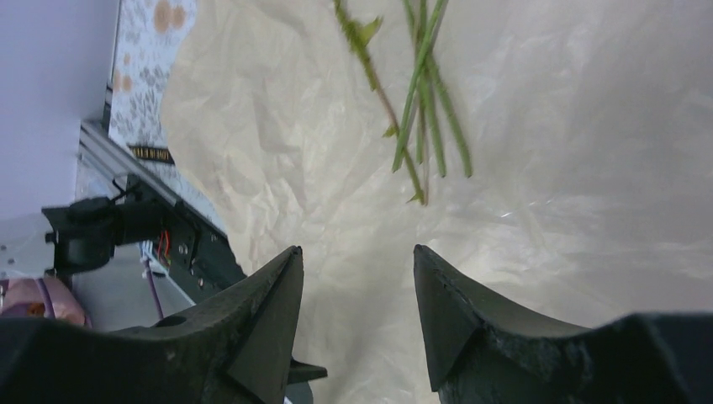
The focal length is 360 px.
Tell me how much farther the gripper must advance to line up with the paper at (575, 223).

7.5 cm

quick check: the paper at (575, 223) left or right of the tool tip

right

